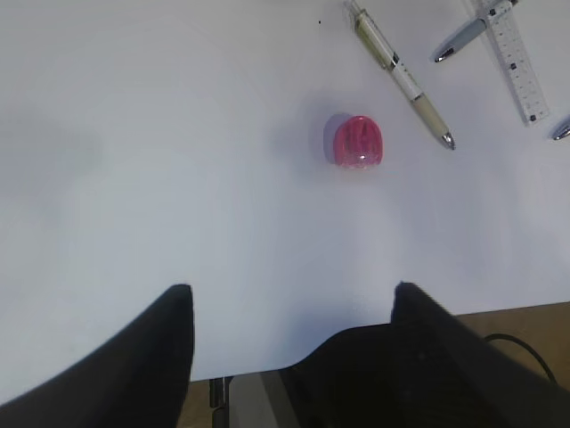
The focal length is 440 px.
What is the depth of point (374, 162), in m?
0.350
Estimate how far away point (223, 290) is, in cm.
33.7
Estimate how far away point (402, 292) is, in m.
0.111
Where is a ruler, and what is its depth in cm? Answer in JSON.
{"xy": [509, 49], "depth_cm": 38.9}
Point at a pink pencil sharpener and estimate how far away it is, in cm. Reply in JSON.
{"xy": [359, 137], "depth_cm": 34.7}
